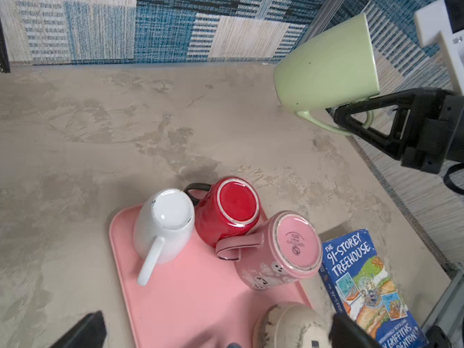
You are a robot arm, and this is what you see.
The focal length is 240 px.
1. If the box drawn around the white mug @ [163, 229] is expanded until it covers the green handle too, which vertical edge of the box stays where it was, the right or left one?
left
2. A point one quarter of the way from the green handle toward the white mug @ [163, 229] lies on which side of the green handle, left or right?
left
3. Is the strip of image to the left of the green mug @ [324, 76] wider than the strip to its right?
yes
